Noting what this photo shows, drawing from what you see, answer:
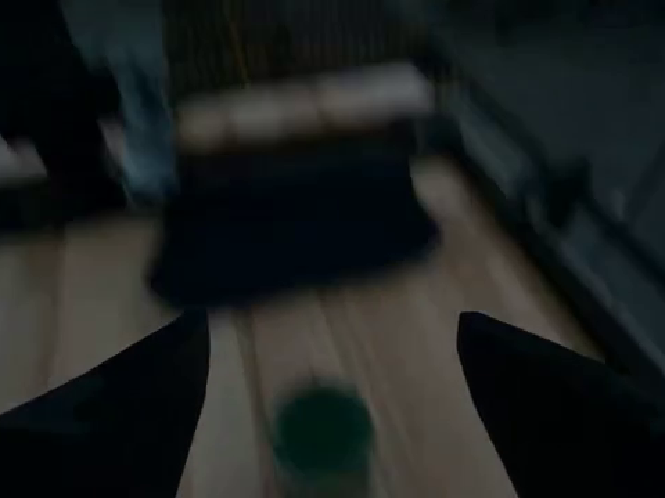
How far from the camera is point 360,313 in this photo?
14.15 inches

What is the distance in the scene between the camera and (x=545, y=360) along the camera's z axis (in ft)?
0.264

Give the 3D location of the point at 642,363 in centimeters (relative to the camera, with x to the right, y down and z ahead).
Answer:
(21.2, 7.9, 32.5)

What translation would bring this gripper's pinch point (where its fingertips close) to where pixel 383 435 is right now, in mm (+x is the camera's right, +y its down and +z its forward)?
(30, 102, 186)

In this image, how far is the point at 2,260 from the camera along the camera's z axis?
0.382 meters

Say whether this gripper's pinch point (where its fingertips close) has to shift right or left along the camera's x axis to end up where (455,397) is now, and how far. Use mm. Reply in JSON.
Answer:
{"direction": "right", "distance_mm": 81}

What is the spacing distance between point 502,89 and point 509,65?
0.285 meters

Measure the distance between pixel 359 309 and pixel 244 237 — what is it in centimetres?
11.3

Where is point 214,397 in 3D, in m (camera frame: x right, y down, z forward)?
(-0.083, 0.104, 0.307)

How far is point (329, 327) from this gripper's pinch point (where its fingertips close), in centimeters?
24.3

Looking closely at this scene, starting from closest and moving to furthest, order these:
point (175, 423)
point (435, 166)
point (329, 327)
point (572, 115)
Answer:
point (175, 423) < point (329, 327) < point (435, 166) < point (572, 115)

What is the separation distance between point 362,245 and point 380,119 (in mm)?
227

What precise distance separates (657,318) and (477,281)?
133.3cm

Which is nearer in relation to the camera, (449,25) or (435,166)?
(435,166)

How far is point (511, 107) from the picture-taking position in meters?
2.256

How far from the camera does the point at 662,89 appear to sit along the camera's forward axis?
2368 millimetres

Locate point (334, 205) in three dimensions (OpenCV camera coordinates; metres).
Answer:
(0.001, -0.038, 0.397)

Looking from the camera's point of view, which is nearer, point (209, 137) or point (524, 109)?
point (209, 137)

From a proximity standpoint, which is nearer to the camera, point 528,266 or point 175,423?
point 175,423

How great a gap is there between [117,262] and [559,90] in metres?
2.520

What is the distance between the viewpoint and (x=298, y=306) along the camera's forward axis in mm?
361

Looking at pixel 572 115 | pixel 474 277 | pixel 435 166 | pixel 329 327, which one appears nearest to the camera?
pixel 329 327

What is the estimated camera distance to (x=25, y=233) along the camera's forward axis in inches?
15.76

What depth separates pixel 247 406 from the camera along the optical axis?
0.998ft

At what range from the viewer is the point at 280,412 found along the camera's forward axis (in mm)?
194

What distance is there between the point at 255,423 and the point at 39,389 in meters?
0.159

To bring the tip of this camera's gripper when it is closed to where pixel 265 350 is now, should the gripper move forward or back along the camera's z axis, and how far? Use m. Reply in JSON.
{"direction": "forward", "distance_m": 0.223}
